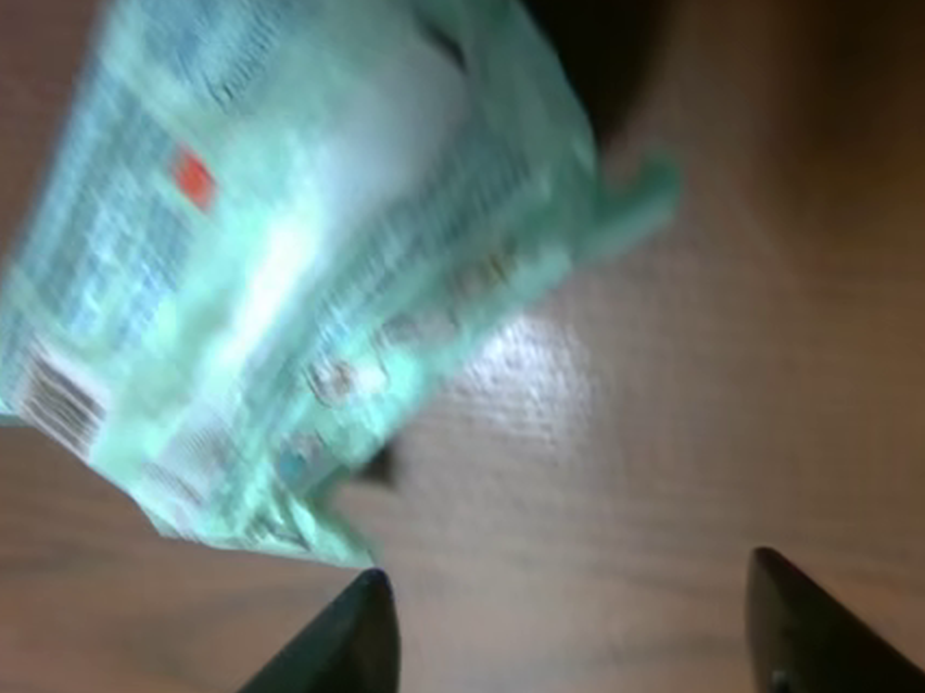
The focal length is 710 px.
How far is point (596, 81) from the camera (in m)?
0.107
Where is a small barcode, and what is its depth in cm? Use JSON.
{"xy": [59, 407], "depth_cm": 11.4}
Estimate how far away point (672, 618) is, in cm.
18.1
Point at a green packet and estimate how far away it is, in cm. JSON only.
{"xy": [324, 192], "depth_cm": 8.4}
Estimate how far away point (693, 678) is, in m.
0.197
